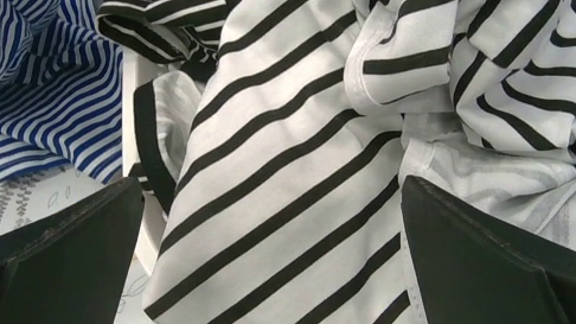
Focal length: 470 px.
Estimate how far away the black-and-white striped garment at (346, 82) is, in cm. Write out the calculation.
Real span ~ 14.2 cm
Opposite edges: (222, 43), (569, 152)
Apparent span = sqrt((569 - 222)**2 + (152 - 43)**2) = 364 px
Distance from the camera = focal length * real span / apparent span = 470 * 14.2 / 364 = 18.3 cm
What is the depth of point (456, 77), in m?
0.173
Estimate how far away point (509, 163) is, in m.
0.170
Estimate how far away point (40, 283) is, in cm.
8.5
